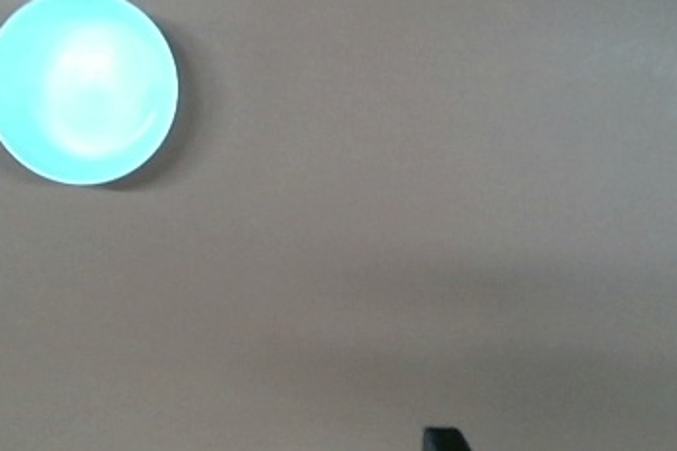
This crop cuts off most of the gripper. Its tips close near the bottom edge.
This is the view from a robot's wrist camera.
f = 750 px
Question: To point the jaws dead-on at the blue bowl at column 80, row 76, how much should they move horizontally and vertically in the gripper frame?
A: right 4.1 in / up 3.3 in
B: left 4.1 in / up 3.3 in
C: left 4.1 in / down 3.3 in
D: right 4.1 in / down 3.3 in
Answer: B: left 4.1 in / up 3.3 in

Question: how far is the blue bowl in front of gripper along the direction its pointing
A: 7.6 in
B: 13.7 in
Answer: B: 13.7 in

